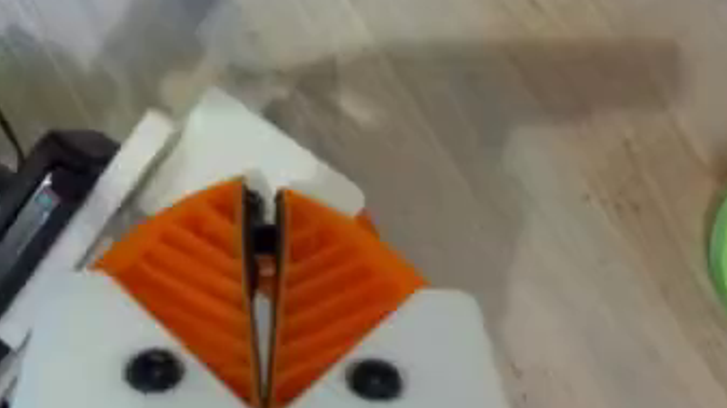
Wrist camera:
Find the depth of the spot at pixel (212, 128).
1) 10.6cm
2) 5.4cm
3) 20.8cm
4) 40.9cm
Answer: 3)
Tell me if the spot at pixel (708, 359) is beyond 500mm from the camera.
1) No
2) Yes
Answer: 1)
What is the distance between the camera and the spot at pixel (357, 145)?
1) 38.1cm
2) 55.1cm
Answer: 1)
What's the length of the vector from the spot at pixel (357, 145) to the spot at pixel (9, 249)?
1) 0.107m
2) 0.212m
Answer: 2)
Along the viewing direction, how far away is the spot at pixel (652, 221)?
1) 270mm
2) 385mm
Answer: 2)
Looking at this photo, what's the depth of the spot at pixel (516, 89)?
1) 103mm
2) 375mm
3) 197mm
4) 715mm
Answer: 2)
